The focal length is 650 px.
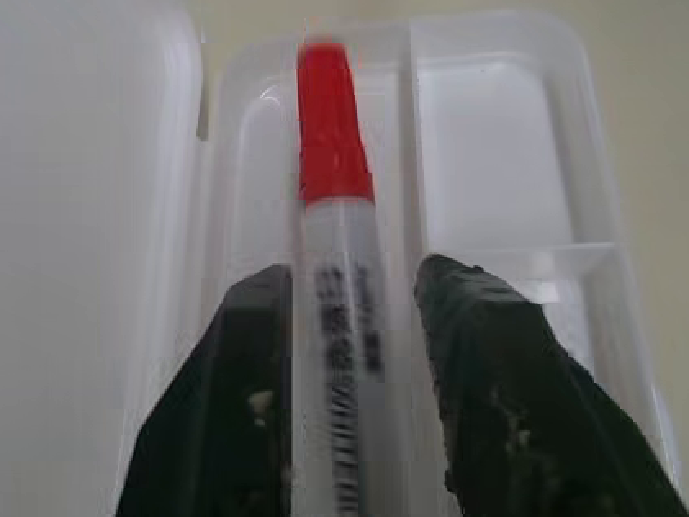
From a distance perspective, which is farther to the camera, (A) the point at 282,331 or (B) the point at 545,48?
(B) the point at 545,48

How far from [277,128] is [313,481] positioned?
105 millimetres

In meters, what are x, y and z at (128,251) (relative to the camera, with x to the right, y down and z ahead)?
(-0.051, -0.002, 0.150)

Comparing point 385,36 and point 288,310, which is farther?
point 385,36

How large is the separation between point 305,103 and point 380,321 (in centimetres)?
4.9

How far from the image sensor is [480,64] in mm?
179

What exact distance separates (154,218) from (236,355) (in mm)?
96

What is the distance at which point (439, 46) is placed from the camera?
7.20 inches

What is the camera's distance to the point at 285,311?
0.089 metres

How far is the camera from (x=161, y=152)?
167 millimetres

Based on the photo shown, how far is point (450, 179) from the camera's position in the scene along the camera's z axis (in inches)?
6.56

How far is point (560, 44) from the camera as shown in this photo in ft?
0.582

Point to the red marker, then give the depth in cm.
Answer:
(334,187), 11.9 cm

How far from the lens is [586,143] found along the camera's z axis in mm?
165

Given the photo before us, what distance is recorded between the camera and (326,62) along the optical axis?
0.433ft

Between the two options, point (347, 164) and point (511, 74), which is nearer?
point (347, 164)

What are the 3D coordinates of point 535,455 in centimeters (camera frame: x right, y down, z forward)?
(1.8, 1.9, 6.5)

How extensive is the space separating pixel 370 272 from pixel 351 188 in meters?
0.017
